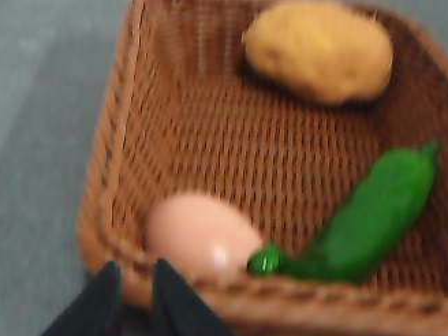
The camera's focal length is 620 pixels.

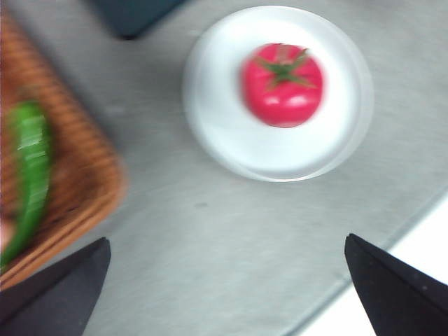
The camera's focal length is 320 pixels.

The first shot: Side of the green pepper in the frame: right.
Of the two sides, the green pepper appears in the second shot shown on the left.
